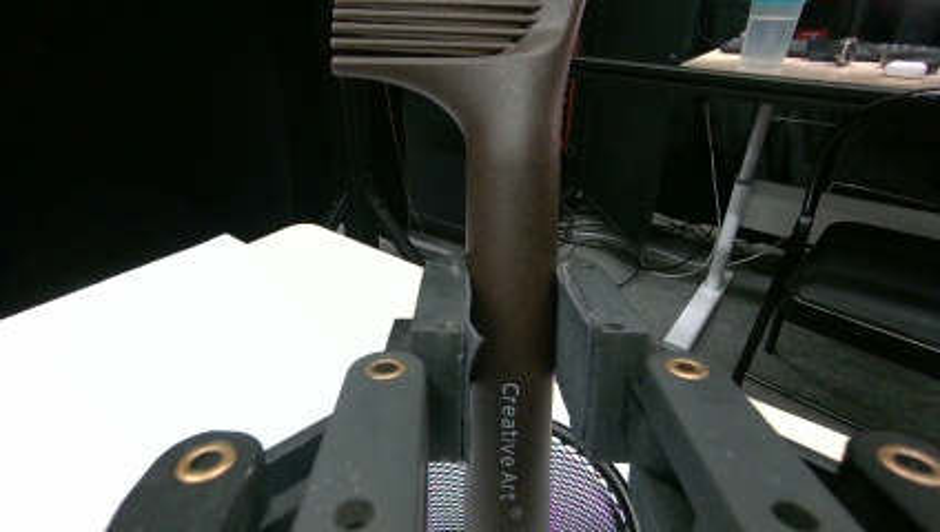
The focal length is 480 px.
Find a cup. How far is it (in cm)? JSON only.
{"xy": [759, 41], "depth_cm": 88.6}
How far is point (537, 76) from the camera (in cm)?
7.2
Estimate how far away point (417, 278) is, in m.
0.47
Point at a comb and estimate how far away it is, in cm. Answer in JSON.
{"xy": [477, 54], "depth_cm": 7.4}
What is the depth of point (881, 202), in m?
1.12
